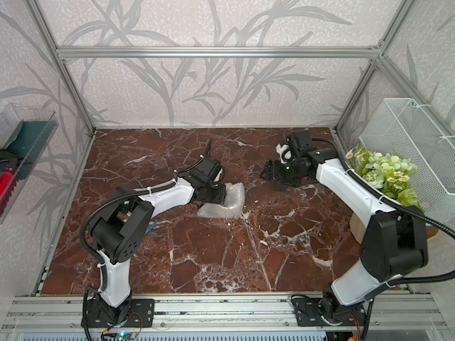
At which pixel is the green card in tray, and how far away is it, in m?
(35, 137), 0.696 m
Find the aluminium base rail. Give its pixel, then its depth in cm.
(55, 313), 76.5 cm
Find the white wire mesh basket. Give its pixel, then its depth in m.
(442, 185), 0.603 m
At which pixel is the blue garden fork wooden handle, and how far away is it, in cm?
(154, 222), 92.3 cm
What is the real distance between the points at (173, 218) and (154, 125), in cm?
50.3
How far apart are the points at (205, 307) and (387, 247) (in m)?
0.530
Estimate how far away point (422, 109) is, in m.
0.763
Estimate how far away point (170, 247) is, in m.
0.878
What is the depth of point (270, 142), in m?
1.177
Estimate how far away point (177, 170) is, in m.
0.756
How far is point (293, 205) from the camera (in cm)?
97.8
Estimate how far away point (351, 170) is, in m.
0.565
